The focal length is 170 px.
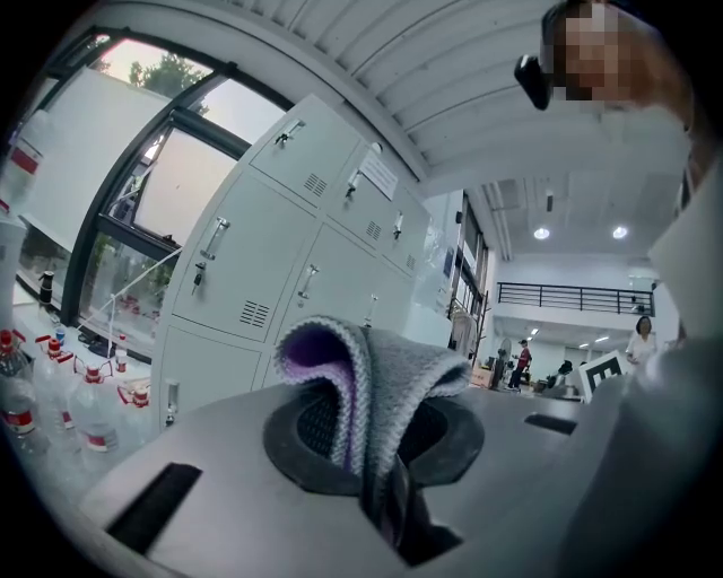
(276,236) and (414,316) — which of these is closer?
(276,236)

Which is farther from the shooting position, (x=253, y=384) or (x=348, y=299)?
(x=348, y=299)

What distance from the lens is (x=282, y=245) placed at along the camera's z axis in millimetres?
453

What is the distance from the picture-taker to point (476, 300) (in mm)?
4666

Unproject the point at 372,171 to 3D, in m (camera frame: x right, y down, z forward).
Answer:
(0.030, -0.504, 0.657)

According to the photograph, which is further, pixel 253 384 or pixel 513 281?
pixel 513 281

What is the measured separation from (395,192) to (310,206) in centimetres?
47.0

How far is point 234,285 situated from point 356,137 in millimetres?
735

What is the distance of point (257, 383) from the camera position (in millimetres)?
414

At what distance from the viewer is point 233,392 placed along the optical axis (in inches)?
14.41

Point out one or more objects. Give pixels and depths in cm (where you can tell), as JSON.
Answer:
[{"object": "lockers", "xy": [261, 250], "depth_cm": 41.5}, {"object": "cloth", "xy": [394, 378]}]

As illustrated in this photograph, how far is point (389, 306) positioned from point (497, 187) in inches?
192.73

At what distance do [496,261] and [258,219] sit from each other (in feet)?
23.193

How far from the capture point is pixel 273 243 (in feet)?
1.432

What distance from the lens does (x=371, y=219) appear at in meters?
0.669

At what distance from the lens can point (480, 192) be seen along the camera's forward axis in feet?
11.904

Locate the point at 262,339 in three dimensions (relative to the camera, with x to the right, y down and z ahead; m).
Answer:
(-0.290, 0.149, 0.427)

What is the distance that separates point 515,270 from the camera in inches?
190.27
